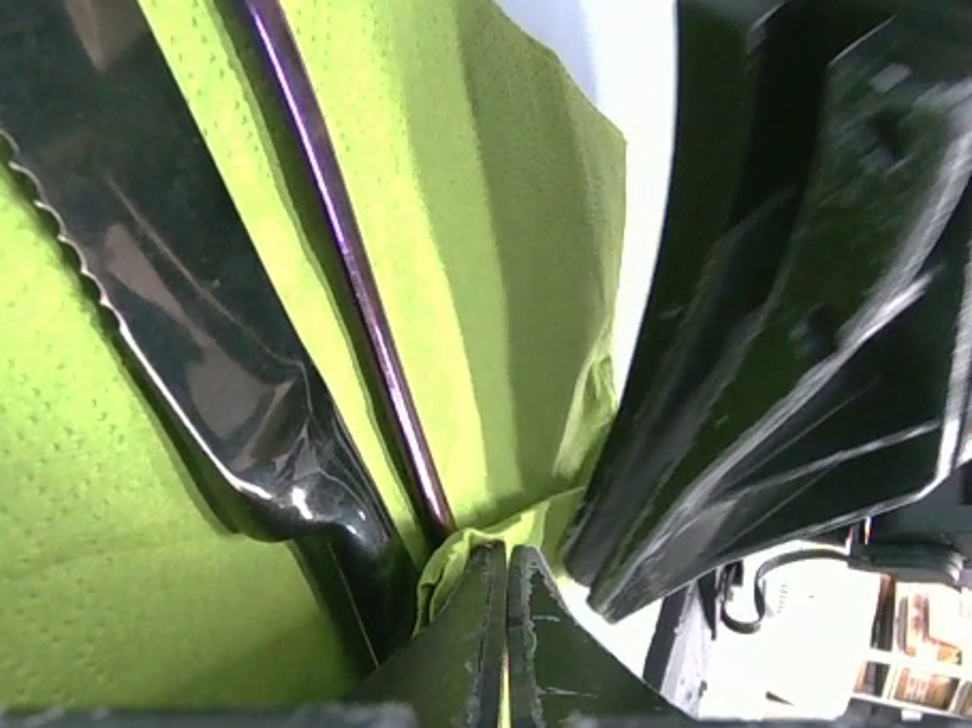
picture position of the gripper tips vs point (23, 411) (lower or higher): lower
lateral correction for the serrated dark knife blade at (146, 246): 3.1 centimeters left
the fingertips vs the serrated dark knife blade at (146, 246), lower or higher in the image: lower
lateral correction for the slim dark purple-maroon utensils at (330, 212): 2.0 centimeters left
